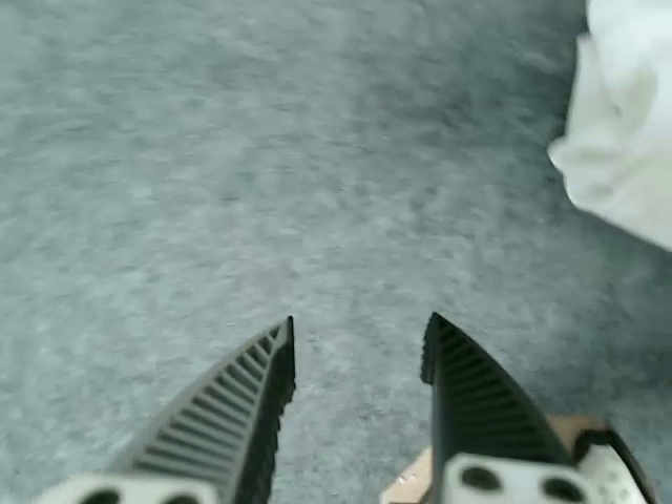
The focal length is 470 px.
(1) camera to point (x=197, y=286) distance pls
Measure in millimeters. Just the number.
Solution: 247
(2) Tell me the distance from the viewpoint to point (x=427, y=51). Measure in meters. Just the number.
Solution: 0.211
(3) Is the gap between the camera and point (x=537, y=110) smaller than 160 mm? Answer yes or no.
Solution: no
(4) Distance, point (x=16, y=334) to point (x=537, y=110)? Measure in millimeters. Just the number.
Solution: 294
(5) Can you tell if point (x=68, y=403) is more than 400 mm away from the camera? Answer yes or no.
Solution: no
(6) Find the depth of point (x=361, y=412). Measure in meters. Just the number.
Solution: 0.252
